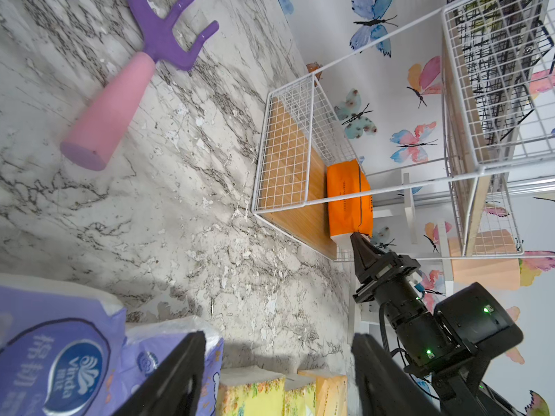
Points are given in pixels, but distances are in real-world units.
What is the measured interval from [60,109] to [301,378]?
14.60 inches

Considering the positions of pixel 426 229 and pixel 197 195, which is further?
pixel 426 229

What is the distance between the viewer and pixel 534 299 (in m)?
0.569

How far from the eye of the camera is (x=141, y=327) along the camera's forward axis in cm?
14.7

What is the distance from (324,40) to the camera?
52.1 cm

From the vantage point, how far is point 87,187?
16.6 centimetres

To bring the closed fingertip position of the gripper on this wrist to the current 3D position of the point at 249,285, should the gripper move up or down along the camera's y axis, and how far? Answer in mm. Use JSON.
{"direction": "down", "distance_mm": 41}

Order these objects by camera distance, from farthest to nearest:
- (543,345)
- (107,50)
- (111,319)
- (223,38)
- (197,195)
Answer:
(543,345), (223,38), (197,195), (107,50), (111,319)

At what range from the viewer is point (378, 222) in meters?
0.883

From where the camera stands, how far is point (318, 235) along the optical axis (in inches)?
17.80

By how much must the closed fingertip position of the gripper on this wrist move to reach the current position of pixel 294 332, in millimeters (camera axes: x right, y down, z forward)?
(27, 135, 276)

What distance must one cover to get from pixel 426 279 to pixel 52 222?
0.841m

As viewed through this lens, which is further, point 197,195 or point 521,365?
point 521,365

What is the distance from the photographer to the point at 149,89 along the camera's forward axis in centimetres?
21.3

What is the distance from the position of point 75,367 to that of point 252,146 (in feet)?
0.902

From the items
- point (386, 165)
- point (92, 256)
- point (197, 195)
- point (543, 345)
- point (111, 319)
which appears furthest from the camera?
point (386, 165)

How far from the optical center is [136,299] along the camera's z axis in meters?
0.184

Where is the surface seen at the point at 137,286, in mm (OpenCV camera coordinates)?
(-111, 59, 186)

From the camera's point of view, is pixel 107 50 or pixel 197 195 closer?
pixel 107 50

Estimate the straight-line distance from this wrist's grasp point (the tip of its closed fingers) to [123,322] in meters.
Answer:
0.095

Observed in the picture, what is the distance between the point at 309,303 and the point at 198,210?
28.2 cm

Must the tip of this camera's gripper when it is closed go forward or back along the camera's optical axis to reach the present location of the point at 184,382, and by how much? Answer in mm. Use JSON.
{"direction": "back", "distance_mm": 18}

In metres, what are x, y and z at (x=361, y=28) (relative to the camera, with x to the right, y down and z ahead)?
(0.175, -0.350, 0.491)

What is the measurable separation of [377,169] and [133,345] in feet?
2.623

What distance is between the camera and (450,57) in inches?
9.08

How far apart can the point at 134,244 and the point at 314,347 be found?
0.366 metres

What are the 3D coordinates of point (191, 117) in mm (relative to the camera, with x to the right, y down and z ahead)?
(-90, -89, 248)
